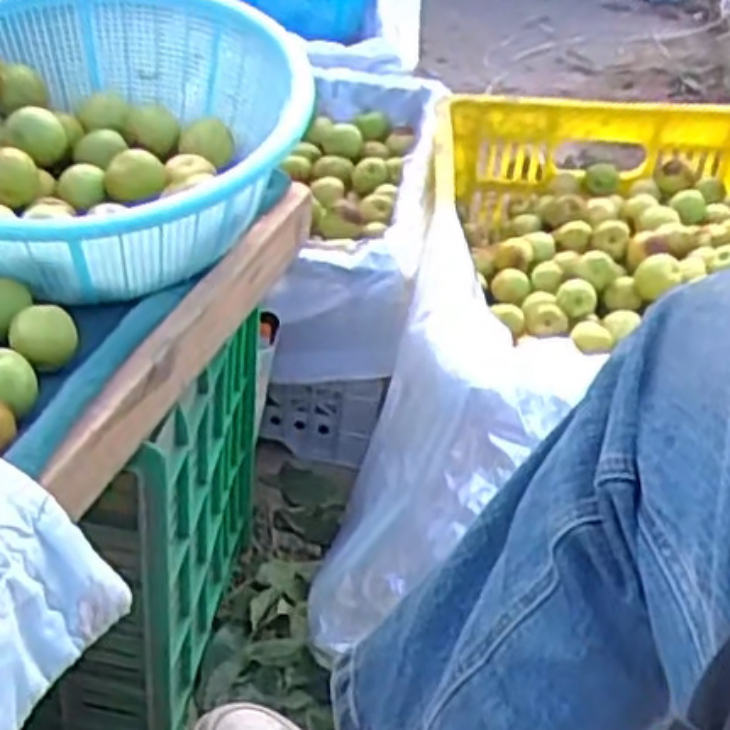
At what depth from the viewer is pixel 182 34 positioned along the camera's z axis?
693 millimetres

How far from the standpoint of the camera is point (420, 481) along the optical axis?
2.409 ft

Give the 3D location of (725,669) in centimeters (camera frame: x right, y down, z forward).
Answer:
(12.0, 10.2, 35.3)

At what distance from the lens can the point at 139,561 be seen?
0.615 meters

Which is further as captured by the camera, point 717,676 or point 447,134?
point 447,134

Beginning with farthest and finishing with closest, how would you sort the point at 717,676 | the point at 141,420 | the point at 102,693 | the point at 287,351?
the point at 287,351 > the point at 102,693 > the point at 141,420 > the point at 717,676

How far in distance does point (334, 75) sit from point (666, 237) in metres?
0.443

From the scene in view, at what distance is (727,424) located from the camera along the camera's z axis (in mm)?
471

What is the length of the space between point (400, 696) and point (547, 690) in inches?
3.87

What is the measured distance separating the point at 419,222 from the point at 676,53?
1327 millimetres

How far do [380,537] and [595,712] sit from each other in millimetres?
255

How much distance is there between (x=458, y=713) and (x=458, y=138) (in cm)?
73.4

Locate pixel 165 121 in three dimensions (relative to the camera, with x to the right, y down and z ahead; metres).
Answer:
(-0.134, -0.163, 0.710)

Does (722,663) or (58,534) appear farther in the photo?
(58,534)

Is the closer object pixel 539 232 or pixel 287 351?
pixel 287 351

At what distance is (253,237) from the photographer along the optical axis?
2.158ft

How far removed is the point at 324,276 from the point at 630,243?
0.306m

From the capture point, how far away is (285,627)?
0.838 meters

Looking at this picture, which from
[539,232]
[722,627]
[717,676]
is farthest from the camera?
[539,232]

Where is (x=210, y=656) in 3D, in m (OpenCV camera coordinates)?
(-0.122, 0.232, 0.819)

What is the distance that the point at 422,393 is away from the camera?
2.473 ft

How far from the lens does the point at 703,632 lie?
44.3cm

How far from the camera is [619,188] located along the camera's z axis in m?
1.124
